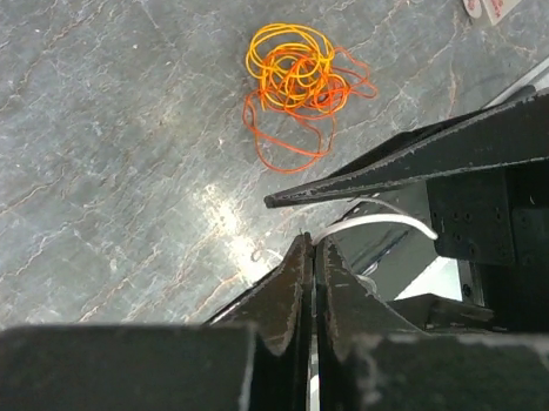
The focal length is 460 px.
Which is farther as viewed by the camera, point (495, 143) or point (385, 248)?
point (385, 248)

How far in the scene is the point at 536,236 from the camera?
0.501 feet

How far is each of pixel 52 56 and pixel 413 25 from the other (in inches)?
13.43

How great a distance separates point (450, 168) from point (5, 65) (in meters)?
0.30

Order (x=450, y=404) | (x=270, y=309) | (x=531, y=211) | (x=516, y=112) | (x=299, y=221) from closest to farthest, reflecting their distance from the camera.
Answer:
(x=450, y=404) → (x=270, y=309) → (x=516, y=112) → (x=531, y=211) → (x=299, y=221)

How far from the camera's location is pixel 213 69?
377 mm

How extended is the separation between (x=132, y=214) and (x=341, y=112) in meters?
0.21

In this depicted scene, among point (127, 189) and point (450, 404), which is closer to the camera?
point (450, 404)

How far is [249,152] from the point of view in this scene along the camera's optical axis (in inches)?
15.74

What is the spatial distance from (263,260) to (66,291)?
6.15 inches

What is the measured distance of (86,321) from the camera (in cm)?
35.7

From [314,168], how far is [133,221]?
166 millimetres

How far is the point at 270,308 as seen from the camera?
0.09 metres

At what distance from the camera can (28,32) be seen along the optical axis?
1.044 feet

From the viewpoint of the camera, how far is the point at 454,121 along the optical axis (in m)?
0.16

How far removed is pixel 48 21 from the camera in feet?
1.06

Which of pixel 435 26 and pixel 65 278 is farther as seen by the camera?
pixel 435 26

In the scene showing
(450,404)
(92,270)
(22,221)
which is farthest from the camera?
(92,270)

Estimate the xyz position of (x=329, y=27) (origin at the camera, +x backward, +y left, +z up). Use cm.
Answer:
(-42.2, -5.2, 16.7)

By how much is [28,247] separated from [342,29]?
0.32m

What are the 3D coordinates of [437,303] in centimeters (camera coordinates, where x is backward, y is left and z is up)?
(-18.2, -6.6, -4.0)

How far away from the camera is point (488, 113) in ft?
0.45

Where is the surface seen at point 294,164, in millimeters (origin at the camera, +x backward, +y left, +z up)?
(-421, -19, 37)
